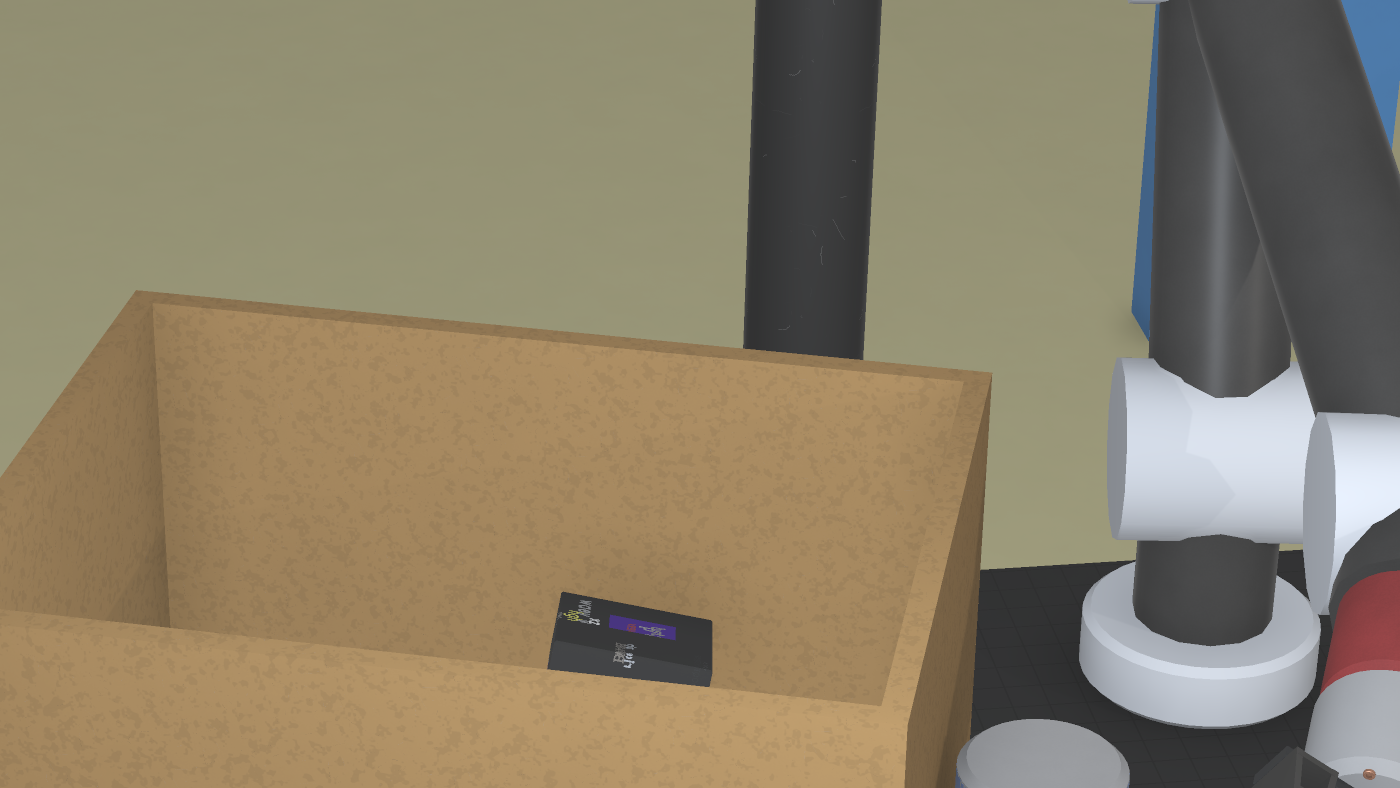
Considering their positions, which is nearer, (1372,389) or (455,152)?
(1372,389)

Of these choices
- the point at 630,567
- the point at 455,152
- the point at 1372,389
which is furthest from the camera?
the point at 455,152

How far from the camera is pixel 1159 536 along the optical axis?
70.67 inches

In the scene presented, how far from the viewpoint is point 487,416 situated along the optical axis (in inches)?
67.44

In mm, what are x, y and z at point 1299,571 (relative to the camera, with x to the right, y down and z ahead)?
(316, 93, 1956)

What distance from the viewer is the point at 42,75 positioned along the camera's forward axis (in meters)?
4.138

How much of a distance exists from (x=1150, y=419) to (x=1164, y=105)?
0.152 meters

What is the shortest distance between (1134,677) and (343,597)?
15.23 inches

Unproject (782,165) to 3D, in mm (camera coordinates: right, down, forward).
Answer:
(38, -104, 1693)

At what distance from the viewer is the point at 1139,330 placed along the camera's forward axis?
3.619m

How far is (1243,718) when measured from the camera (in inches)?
71.37

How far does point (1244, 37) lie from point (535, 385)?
14.42 inches

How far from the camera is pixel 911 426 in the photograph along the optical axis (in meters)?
1.676

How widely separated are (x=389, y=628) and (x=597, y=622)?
0.138m

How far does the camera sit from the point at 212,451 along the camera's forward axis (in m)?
1.748

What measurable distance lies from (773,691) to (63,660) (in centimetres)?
40.9

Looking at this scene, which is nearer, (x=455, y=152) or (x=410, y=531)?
(x=410, y=531)

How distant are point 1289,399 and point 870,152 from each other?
24.2 centimetres

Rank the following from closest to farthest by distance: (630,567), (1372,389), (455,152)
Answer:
(1372,389)
(630,567)
(455,152)

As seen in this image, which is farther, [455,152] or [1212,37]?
[455,152]

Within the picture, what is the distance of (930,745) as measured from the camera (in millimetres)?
1527

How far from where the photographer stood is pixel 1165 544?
1.806 meters

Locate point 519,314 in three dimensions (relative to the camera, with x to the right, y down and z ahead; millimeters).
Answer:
(-176, -78, 3626)
